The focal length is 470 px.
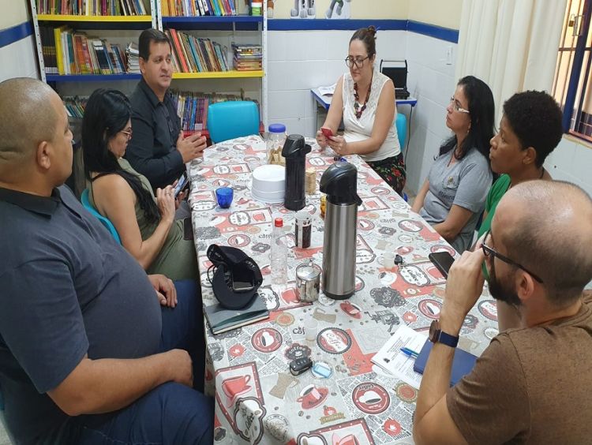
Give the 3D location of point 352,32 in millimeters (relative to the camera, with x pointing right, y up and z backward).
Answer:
(493, 1659, -4109)

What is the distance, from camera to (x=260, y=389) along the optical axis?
113 cm

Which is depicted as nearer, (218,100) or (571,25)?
(571,25)

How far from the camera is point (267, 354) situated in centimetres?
124

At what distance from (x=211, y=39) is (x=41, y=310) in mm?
3375

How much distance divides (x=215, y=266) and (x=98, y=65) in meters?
2.73

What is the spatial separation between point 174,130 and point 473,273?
2210 millimetres

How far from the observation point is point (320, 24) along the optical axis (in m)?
4.03

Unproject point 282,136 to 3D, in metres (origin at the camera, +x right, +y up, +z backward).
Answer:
(-0.07, 0.47, -2.59)

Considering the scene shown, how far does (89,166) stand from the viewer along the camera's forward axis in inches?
71.2

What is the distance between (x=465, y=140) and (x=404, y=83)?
1.80 metres

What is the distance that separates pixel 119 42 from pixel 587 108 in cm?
336

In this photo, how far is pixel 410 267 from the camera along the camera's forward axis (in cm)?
165

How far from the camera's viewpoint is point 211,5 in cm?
361

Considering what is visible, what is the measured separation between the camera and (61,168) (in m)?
1.19

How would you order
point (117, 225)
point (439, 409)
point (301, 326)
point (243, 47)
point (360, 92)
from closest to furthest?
point (439, 409)
point (301, 326)
point (117, 225)
point (360, 92)
point (243, 47)

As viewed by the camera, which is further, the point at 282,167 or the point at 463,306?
the point at 282,167

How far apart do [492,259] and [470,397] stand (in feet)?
0.96

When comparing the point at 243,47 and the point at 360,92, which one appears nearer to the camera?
the point at 360,92

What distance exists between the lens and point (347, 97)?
3135 mm

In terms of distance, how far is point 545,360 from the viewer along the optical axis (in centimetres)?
83

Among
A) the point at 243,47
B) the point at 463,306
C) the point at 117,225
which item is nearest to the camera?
the point at 463,306

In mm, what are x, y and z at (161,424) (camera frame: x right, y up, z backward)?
(-361, -542, -1263)
